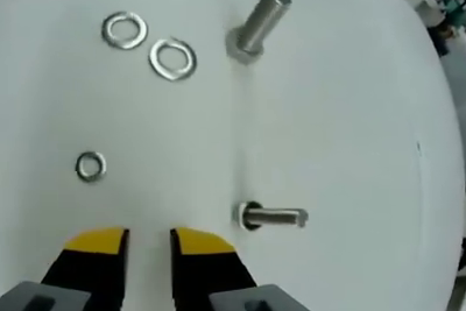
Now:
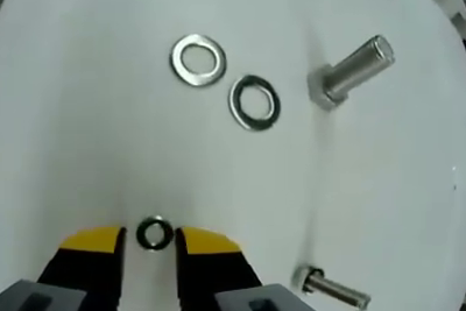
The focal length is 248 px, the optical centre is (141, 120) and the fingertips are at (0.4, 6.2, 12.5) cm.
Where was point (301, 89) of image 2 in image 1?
[218, 47]
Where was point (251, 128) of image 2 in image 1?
[172, 81]
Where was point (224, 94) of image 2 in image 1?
[145, 55]
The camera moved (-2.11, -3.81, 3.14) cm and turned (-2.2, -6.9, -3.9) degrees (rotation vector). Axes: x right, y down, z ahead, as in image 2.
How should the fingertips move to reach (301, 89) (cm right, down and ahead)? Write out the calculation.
Match in image 1: (218, 47)
Lens distortion: noticeable, but triangulation still works here
With the camera's turn undone = (218, 47) rotated by (2.2, 6.9, 3.9) degrees = (259, 40)
Parallax in y = 40 - 89 = -49 px
Pixels from centre = 40 - 120 = -80 px
Depth = (focal length × move down - pixels from centre × move ahead) / parallax = (248 × (-3.81) - (-80) × 3.14) / (-49) = (-944.88 - (-251.2)) / (-49) = -693.68 / (-49) = 14.2 cm
Right of the camera ≈ 10.9 cm
Down from the camera ≈ -2.1 cm
Offset = (right, down, depth) - fingertips = (10.9, -2.1, 14.2) - (0.4, 6.2, 12.5) = (10.5, -8.3, 1.7) cm
Between the fingers? no
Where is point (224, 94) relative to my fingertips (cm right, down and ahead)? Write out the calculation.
Match in image 1: (145, 55)
Lens distortion: small
With the camera's turn undone = (145, 55) rotated by (2.2, 6.9, 3.9) degrees = (180, 45)
Parallax in y = 45 - 94 = -49 px
Pixels from centre = 45 - 120 = -75 px
Depth = (focal length × move down - pixels from centre × move ahead) / parallax = (248 × (-3.81) - (-75) × 3.14) / (-49) = (-944.88 - (-235.5)) / (-49) = -709.38 / (-49) = 14.5 cm
Right of the camera ≈ 5.1 cm
Down from the camera ≈ -1.5 cm
Offset = (right, down, depth) - fingertips = (5.1, -1.5, 14.5) - (0.4, 6.2, 12.5) = (4.7, -7.7, 2.0) cm
Between the fingers? no
